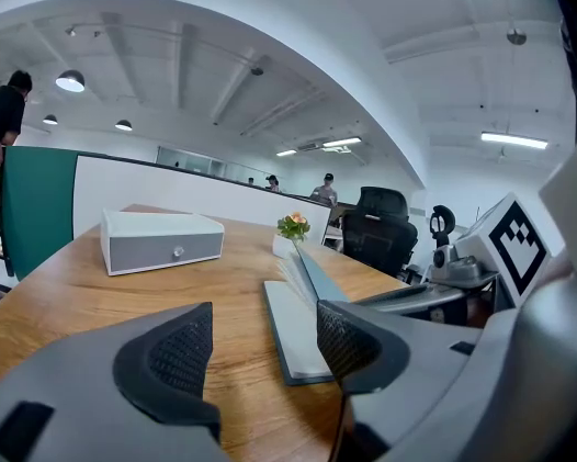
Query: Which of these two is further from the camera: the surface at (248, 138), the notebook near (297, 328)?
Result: the surface at (248, 138)
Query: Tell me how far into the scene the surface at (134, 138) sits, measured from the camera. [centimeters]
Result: 322.3 cm
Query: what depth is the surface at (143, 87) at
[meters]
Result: 2.371 m
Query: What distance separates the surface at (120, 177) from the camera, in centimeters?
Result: 55.9 cm
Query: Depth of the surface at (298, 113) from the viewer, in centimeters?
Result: 381.7 cm
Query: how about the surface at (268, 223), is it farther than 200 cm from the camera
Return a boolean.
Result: false
